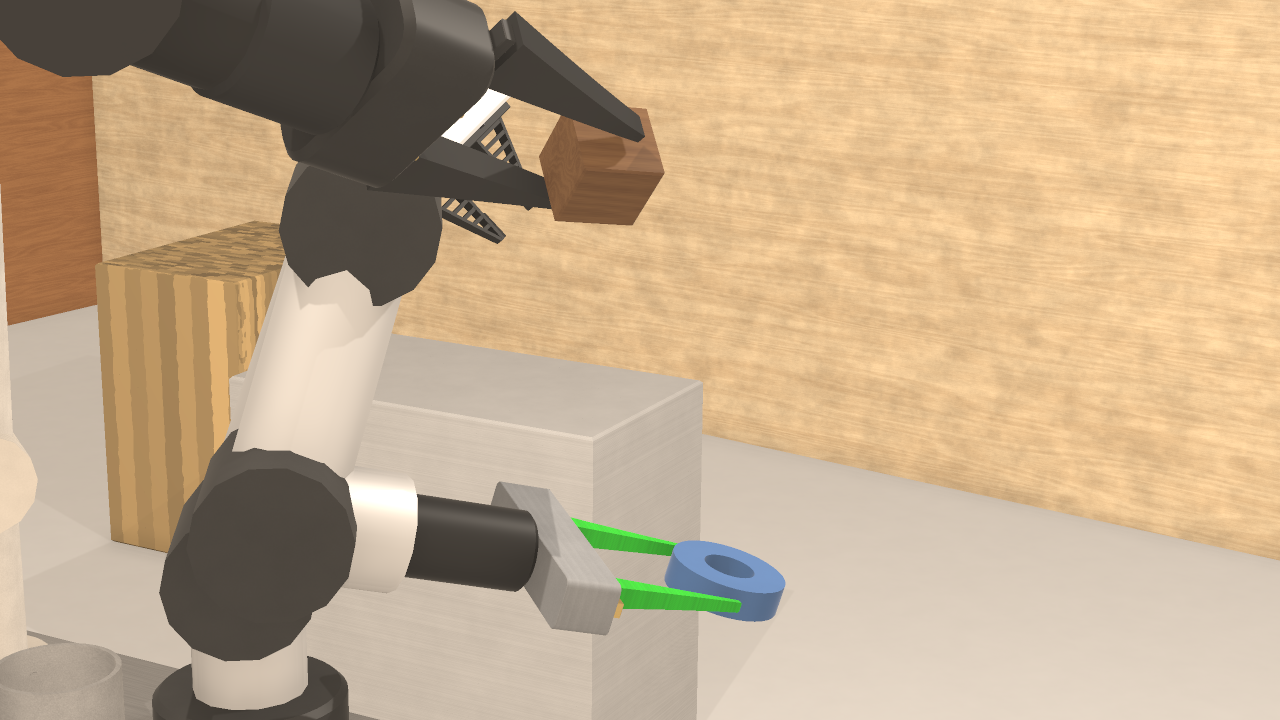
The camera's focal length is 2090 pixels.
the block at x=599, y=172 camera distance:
1.00 m
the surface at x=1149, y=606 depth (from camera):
3.67 m
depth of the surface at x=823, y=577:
3.79 m
